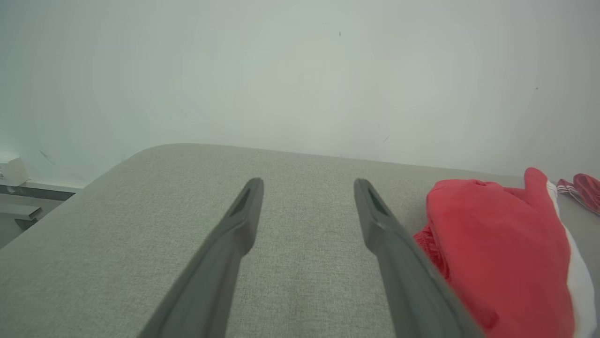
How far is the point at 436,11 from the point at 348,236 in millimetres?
584

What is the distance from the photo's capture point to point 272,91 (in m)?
0.599

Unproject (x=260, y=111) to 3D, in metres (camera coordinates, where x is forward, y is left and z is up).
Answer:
(0.623, 0.111, 0.186)

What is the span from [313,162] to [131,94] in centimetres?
54.6

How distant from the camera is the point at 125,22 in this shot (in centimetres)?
51.8

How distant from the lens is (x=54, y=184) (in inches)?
28.72

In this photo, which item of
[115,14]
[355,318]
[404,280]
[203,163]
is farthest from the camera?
[115,14]

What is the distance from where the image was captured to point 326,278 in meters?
0.228

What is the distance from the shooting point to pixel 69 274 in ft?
0.666

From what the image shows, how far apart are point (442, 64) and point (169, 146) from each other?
68.7 centimetres

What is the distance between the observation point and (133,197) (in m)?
0.309

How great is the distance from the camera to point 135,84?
586mm

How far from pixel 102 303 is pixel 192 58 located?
564mm

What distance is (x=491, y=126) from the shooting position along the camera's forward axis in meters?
0.646

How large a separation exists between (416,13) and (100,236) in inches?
28.60

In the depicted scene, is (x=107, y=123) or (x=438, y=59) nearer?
(x=438, y=59)

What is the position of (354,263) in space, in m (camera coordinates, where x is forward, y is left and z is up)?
(0.244, -0.058, -0.091)

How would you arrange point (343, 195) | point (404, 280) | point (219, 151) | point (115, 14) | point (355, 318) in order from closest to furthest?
point (404, 280) < point (355, 318) < point (343, 195) < point (219, 151) < point (115, 14)

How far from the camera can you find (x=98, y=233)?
0.250m

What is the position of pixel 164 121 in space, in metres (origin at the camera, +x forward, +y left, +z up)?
(0.634, 0.385, 0.164)

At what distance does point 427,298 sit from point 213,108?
662mm

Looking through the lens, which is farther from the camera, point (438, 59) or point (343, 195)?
point (438, 59)

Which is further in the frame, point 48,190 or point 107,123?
point 48,190
